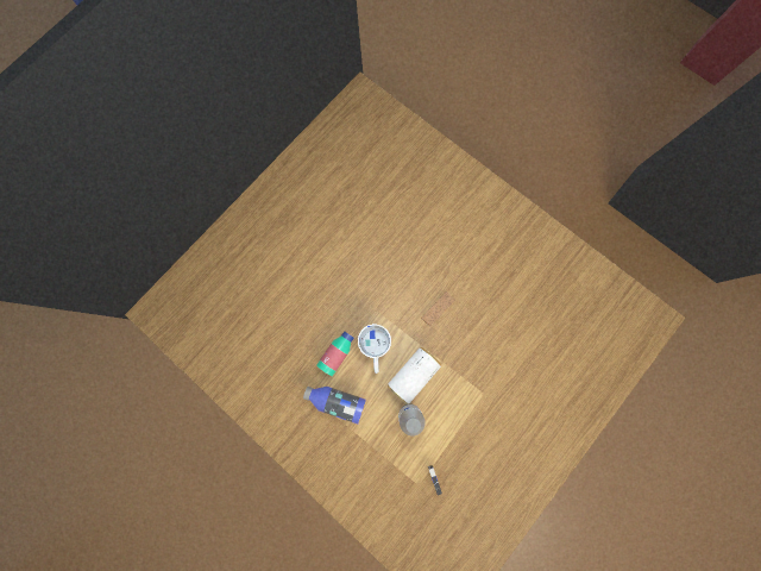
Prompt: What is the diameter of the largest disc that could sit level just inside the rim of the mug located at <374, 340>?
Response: about 7 cm

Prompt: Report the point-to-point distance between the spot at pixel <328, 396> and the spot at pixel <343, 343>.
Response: about 12 cm

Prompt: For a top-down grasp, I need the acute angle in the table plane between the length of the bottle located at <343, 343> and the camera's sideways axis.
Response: about 56 degrees

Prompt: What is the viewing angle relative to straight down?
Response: about 10 degrees

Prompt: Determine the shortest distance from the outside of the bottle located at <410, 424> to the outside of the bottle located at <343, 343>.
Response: about 18 cm

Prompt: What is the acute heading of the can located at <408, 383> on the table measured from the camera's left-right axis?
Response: about 48 degrees

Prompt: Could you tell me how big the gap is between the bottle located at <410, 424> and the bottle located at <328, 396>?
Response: about 8 cm

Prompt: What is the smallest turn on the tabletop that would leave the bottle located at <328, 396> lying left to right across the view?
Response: about 18 degrees

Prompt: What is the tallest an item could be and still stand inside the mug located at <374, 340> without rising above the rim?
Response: about 8 cm

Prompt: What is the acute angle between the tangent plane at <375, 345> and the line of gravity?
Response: about 89 degrees

